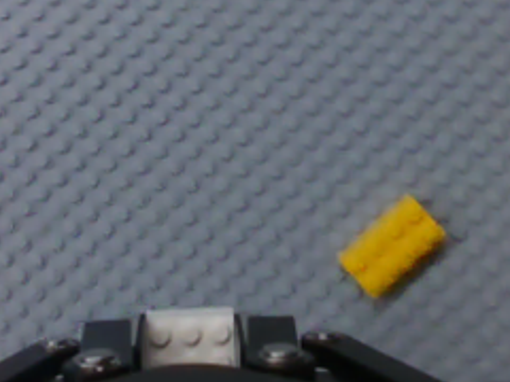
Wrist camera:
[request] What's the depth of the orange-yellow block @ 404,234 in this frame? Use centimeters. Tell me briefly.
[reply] The estimated depth of the orange-yellow block @ 404,234 from the camera is 30.8 centimeters.
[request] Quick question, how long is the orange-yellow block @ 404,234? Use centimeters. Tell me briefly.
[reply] A ruler laid along the orange-yellow block @ 404,234 would read about 3.1 centimeters.
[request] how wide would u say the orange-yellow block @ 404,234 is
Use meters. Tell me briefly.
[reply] The orange-yellow block @ 404,234 is roughly 0.018 meters across.
